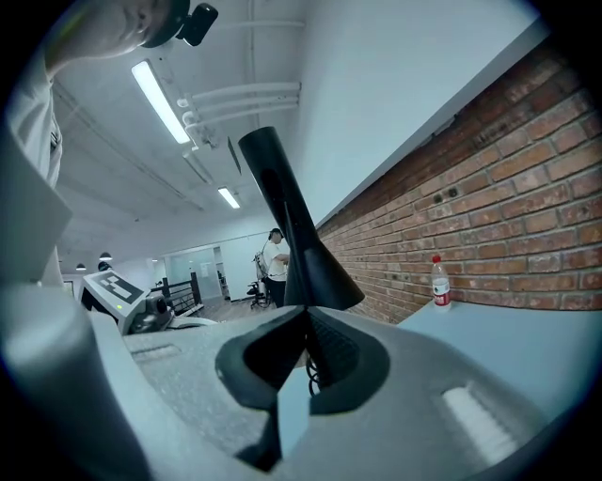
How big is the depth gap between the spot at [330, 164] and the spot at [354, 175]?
Something like 23.7 cm.
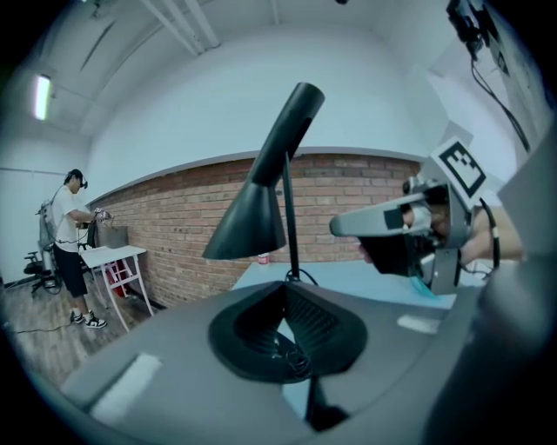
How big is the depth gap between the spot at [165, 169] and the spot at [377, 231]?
Something like 63.9 cm.
